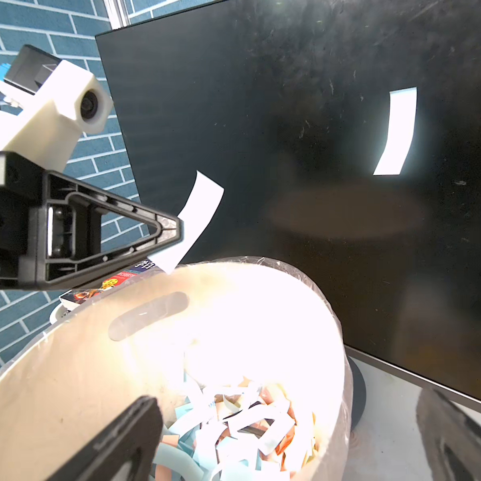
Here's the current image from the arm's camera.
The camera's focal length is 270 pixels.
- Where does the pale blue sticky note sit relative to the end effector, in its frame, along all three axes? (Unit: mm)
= right 96, up 66, forward 180
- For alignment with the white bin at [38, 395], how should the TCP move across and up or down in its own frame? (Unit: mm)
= left 205, down 118
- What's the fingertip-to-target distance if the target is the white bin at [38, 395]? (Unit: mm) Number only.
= 252
